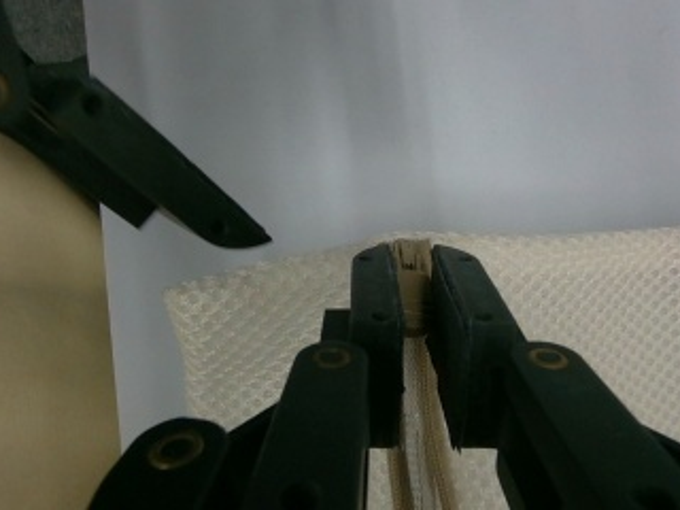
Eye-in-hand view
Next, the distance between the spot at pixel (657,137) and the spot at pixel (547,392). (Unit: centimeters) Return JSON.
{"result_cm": 14.4}
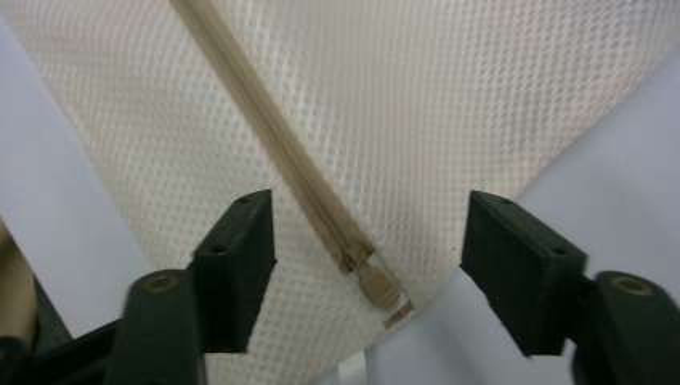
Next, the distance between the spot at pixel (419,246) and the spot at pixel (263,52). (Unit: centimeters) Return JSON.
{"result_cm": 9.9}
